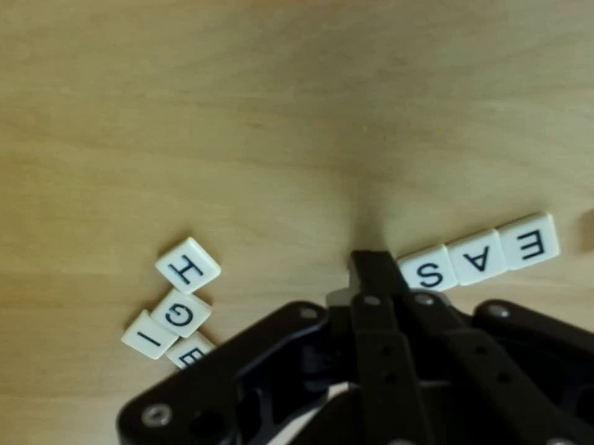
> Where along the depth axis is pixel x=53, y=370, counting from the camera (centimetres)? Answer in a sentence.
It's about 20.5 centimeters away.
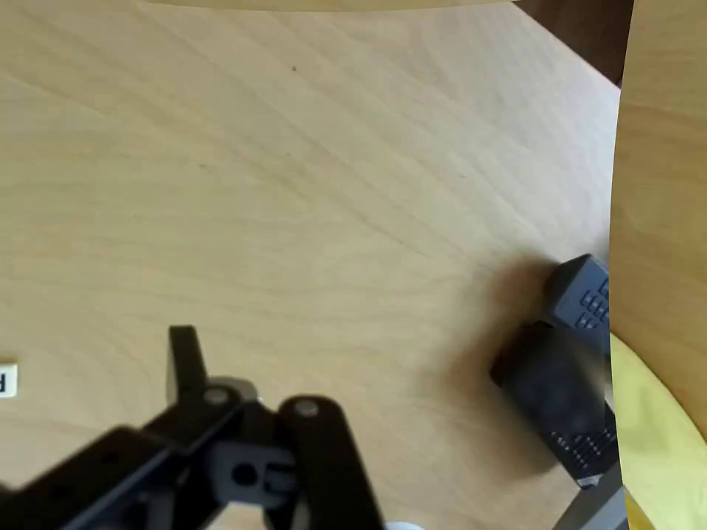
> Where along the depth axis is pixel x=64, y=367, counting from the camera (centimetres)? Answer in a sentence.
It's about 29.9 centimeters away.
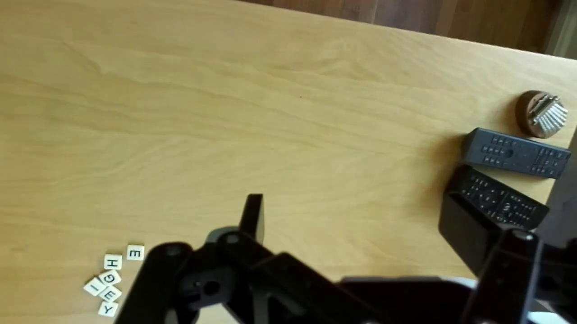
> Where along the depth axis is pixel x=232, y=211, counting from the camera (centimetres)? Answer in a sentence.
It's about 41.0 centimeters away.
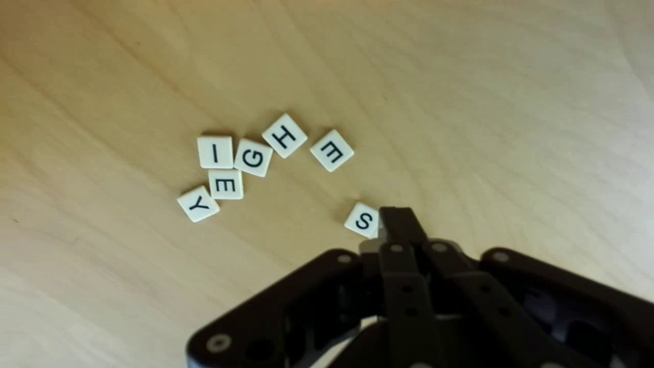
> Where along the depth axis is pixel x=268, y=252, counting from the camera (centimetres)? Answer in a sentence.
It's about 24.6 centimeters away.
